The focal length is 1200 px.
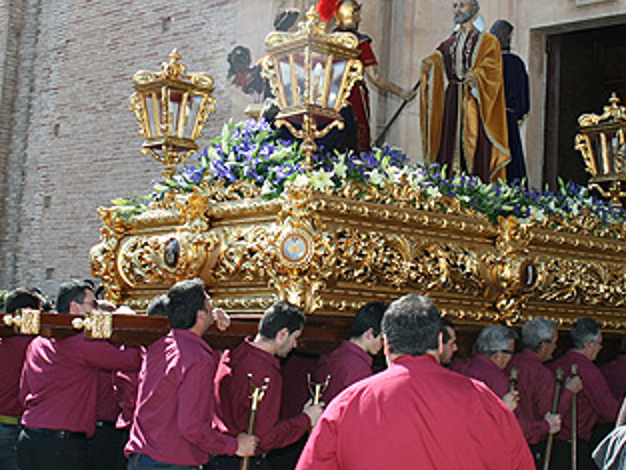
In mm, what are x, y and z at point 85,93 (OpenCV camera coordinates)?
(-3834, -2391, 20130)

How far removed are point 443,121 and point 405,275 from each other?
2.41 metres

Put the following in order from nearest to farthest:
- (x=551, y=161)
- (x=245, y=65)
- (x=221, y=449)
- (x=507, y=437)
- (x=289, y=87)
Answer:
(x=507, y=437) → (x=221, y=449) → (x=289, y=87) → (x=551, y=161) → (x=245, y=65)

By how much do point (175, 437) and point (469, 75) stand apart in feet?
12.9

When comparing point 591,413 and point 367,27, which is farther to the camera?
point 367,27

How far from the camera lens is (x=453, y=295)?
6.97 m

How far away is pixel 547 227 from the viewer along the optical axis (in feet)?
24.9

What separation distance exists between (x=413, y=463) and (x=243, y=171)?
11.6ft

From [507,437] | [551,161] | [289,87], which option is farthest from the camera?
[551,161]

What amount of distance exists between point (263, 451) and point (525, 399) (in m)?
1.98

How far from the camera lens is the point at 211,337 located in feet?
19.8

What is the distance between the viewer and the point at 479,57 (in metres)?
8.45

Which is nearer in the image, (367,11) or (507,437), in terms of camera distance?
(507,437)

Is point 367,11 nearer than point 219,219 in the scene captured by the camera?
No

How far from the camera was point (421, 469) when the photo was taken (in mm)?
3753

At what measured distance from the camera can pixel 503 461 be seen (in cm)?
384

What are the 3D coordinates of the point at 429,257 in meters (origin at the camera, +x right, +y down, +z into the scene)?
(0.66, 0.12, 6.83)

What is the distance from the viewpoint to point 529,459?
3.89m

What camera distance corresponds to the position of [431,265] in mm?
6825

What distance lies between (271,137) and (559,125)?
642 cm

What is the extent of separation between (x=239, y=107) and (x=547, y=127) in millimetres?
4786

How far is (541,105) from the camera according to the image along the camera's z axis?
13.2 m

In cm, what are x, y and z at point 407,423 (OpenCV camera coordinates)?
(30, 59, 379)
